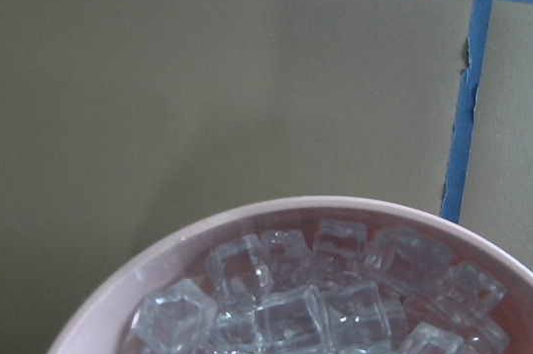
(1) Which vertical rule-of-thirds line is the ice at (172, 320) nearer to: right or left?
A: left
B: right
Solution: A
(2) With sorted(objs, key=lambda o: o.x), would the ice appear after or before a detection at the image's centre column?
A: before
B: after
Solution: A
